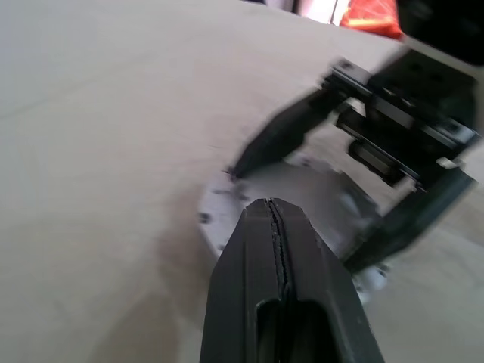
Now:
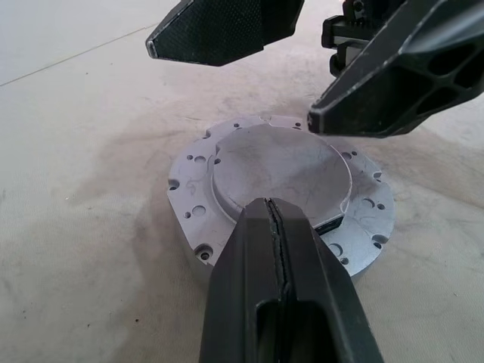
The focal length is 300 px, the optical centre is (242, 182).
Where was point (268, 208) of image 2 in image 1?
on the gripper
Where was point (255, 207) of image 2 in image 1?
on the gripper
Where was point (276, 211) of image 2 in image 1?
on the gripper
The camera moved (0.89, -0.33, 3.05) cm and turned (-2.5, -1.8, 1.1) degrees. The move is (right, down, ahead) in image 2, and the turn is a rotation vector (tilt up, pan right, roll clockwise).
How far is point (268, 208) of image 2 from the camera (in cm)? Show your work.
In image 1: it moves with the camera, so can't triangulate
Depth: about 8.7 cm
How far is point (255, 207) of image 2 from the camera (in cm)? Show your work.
In image 1: it moves with the camera, so can't triangulate
Depth: about 8.6 cm
